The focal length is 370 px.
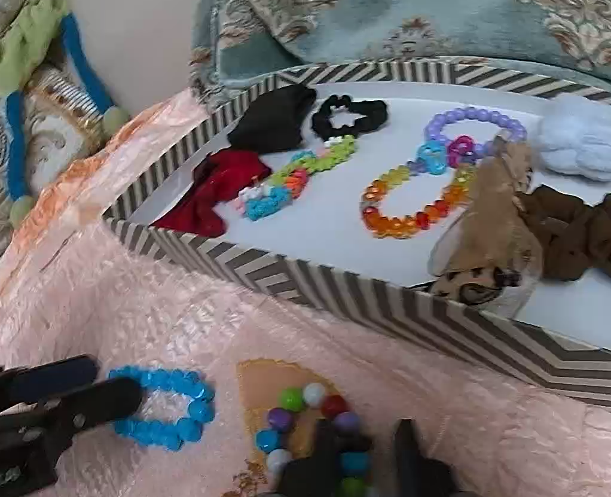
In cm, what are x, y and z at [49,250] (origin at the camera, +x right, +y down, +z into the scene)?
(-30.4, -1.9, 36.3)

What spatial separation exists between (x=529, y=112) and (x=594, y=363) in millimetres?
229

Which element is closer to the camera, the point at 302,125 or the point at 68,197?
the point at 302,125

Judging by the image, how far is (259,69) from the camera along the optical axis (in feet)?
1.382

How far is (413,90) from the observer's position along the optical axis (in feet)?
0.947

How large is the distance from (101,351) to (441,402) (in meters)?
0.188

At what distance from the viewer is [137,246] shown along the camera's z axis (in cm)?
23.8

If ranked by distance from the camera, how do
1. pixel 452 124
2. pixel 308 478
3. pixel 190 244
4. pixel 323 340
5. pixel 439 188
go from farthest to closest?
pixel 452 124 > pixel 439 188 > pixel 190 244 > pixel 323 340 > pixel 308 478

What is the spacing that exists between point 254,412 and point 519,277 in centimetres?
11.0

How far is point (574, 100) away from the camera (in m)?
0.178

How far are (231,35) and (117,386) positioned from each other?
41.4 cm

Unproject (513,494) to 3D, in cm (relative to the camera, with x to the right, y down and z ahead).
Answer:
(6.3, 7.3, 8.1)

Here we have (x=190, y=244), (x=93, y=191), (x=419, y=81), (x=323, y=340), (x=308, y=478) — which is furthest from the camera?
(x=93, y=191)

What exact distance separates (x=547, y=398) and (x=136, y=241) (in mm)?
244

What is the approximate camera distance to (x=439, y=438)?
104 millimetres

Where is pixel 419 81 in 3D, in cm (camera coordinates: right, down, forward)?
(8.8, -14.7, 28.0)

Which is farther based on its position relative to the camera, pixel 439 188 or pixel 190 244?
pixel 439 188

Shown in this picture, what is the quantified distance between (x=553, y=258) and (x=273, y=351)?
12.4 cm

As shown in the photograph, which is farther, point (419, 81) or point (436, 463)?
point (419, 81)

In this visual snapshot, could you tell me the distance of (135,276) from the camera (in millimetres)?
234

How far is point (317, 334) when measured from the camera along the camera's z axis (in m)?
0.153

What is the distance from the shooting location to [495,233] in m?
0.116

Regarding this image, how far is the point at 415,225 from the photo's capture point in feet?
0.581
